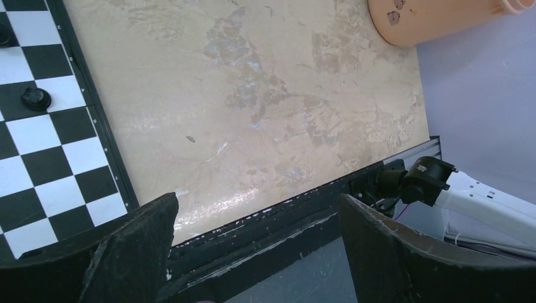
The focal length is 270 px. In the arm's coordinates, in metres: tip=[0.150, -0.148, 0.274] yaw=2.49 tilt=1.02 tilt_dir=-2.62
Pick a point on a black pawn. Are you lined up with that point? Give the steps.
Black pawn: pixel (36, 99)
Spot straight below the gripper: (160, 180)
Gap right in the image ≈ -0.128 m
Gap up in the image ≈ 0.082 m
Image right, in the arm's axes = (cos(yaw), sin(yaw)) = (cos(2.49), sin(2.49)) = (-0.795, 0.606)
Image up, in the arm's axes = (-sin(yaw), cos(yaw)) = (-0.606, -0.795)
Move = gap right × image right + gap up × image up = -0.128 × (-0.795, 0.606) + 0.082 × (-0.606, -0.795) = (0.052, -0.143) m
Goal = tip + move = (0.150, -0.148) + (0.052, -0.143) = (0.202, -0.291) m
Distance to move = √(0.052² + (-0.143)²) = 0.152 m
Lined up (within 0.02 m)? 0.152 ≥ 0.02, so no
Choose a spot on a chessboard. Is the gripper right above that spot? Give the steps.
Chessboard: pixel (66, 187)
Spot straight below the gripper: (160, 180)
Gap right in the image ≈ -0.104 m
Gap up in the image ≈ -0.006 m
Image right, in the arm's axes = (cos(yaw), sin(yaw)) = (cos(2.49), sin(2.49)) = (-0.795, 0.606)
Image up, in the arm's axes = (-sin(yaw), cos(yaw)) = (-0.606, -0.795)
Move = gap right × image right + gap up × image up = -0.104 × (-0.795, 0.606) + (-0.006) × (-0.606, -0.795) = (0.086, -0.058) m
Goal = tip + move = (0.150, -0.148) + (0.086, -0.058) = (0.236, -0.206) m
Distance to move = √(0.086² + (-0.058)²) = 0.104 m
Lined up (within 0.02 m)? 0.104 ≥ 0.02, so no
